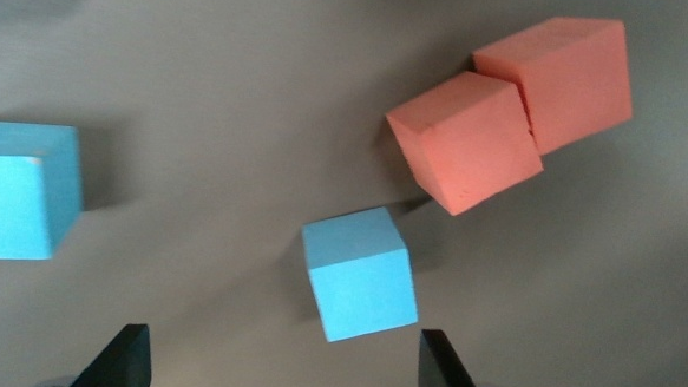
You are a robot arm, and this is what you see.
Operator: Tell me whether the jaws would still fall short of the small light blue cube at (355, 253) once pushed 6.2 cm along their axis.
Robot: Yes.
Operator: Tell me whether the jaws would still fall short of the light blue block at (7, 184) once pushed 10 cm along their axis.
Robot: No.
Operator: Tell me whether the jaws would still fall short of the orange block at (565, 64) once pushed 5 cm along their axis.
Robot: Yes.
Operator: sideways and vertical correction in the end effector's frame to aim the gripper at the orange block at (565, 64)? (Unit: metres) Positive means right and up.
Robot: [0.151, 0.118]
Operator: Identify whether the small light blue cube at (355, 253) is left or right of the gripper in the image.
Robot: right
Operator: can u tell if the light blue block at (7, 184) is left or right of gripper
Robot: left
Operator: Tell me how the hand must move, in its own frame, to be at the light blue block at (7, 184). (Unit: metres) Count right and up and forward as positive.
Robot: [-0.143, 0.054, 0.067]
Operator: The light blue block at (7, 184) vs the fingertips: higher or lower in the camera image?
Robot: Higher.
